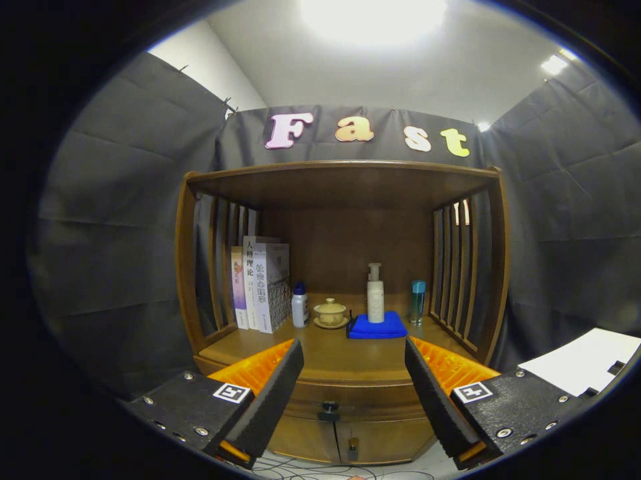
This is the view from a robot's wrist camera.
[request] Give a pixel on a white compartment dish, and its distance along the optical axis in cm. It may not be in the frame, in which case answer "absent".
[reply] absent
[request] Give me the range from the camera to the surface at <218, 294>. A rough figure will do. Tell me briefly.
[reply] 43 centimeters from the camera.
